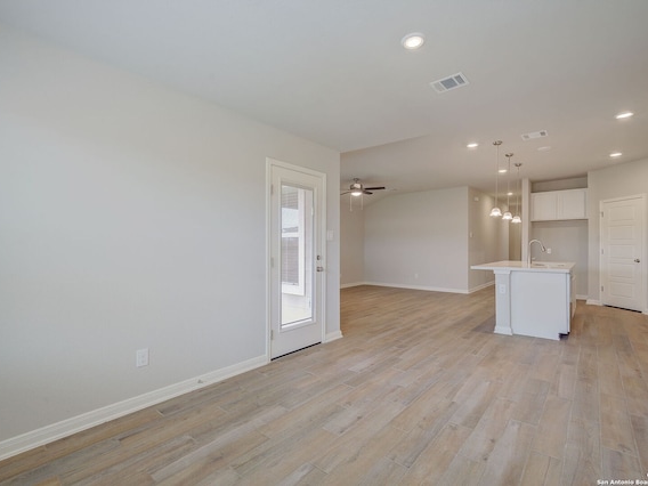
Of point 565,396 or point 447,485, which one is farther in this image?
point 565,396

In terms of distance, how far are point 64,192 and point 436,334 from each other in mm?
4316

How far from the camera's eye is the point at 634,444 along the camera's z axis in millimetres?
1900

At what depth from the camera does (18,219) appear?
1.97 m

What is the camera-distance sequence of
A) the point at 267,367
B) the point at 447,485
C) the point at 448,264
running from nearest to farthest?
the point at 447,485 < the point at 267,367 < the point at 448,264

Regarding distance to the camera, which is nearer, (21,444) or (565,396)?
(21,444)

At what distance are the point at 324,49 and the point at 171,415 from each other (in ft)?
9.51

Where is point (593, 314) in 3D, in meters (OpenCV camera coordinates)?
(4.80, 1.27, 5.41)

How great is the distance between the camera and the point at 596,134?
159 inches

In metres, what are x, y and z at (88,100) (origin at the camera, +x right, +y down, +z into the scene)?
(-1.67, -1.01, 2.23)

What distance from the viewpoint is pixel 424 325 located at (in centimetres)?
482

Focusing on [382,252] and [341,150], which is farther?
[382,252]

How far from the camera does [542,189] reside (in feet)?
24.0

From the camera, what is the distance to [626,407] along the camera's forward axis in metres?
2.32

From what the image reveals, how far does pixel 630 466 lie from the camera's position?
172 centimetres

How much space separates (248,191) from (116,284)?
4.67ft

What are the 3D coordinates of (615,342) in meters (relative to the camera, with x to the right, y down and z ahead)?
(3.69, 1.26, 3.84)

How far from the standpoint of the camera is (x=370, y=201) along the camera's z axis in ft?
31.5

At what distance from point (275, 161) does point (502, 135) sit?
301cm

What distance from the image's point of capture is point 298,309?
3774 mm

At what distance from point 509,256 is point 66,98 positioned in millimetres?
12350

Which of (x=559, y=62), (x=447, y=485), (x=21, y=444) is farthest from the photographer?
(x=559, y=62)

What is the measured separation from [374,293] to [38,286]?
681 centimetres
